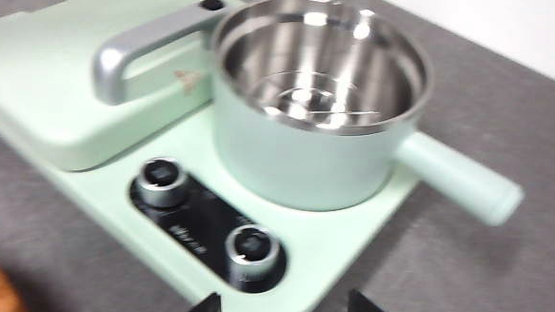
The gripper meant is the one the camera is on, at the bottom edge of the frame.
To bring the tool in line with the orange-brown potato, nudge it left.
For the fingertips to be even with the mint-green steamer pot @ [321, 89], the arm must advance 11 inches.
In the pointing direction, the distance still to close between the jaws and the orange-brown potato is 5 inches.
